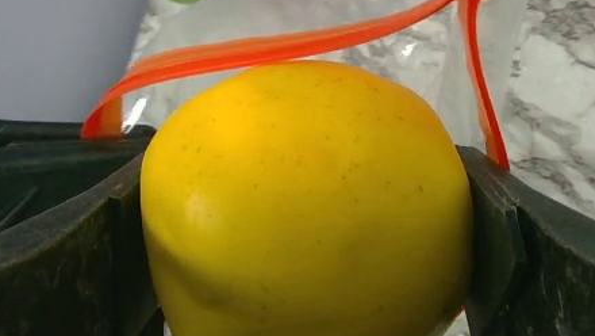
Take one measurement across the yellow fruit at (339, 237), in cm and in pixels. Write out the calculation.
Actual size ~ 6.5 cm
Edge pixels: (145, 237), (471, 237)
Size in the image = 471 - 145 = 326 px
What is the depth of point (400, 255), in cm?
9.6
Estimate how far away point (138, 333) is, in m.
0.112
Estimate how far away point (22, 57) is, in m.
0.590
